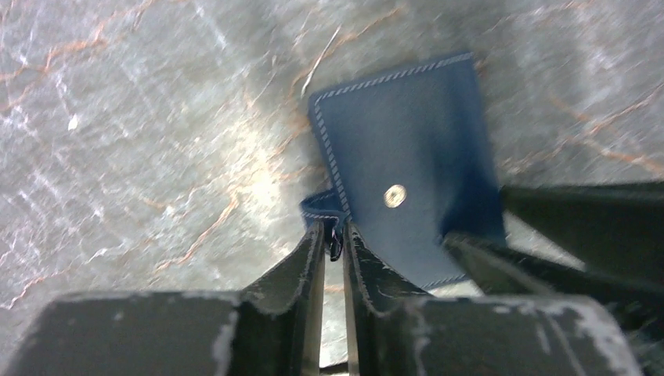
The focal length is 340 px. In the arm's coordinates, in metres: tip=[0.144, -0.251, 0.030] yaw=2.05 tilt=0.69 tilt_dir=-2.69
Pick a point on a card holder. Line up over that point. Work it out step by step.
Card holder: pixel (397, 121)
Where the gripper would land: (332, 230)
Error right in the picture ~ 0.028 m
Error up in the picture ~ 0.047 m
Picture right, in the arm's axes = (cos(yaw), sin(yaw)) = (cos(2.05), sin(2.05)) = (-0.461, 0.887)
Picture up, in the arm's axes = (-sin(yaw), cos(yaw)) = (-0.887, -0.461)
Move = error right * picture right + error up * picture up = 0.028 * (-0.461, 0.887) + 0.047 * (-0.887, -0.461) = (-0.055, 0.003) m
Goal = tip + move = (0.144, -0.251) + (-0.055, 0.003) = (0.089, -0.248) m
Distance to move = sqrt((-0.055)**2 + 0.003**2) = 0.055 m
Lined up before the move (within 0.02 m)? 0.055 >= 0.02, so no
